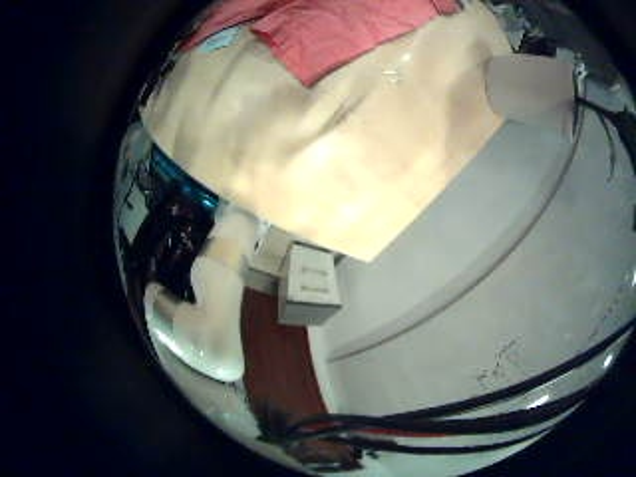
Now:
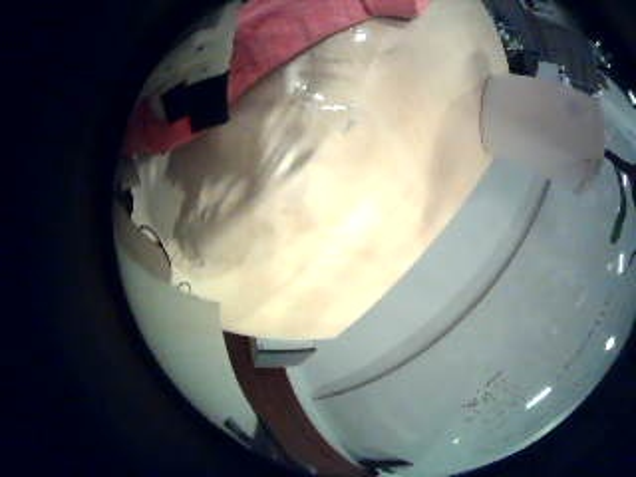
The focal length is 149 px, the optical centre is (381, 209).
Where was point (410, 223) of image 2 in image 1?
[436, 153]
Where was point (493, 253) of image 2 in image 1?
[516, 222]
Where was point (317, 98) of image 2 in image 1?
[385, 68]
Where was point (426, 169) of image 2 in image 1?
[445, 114]
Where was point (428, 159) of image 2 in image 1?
[446, 108]
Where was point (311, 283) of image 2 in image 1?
[366, 182]
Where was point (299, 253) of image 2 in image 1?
[365, 153]
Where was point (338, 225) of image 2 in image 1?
[390, 138]
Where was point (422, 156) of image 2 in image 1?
[442, 105]
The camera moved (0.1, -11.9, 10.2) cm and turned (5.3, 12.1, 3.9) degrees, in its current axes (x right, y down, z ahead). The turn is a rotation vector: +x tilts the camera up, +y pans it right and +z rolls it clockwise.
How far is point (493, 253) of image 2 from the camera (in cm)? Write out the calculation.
In image 1: (516, 222)
Lens distortion: too large to triangulate
Depth by eye ≈ 55.5 cm
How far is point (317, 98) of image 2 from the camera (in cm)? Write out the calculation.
In image 1: (385, 68)
Lens distortion: too large to triangulate
Depth by eye ≈ 9.0 cm
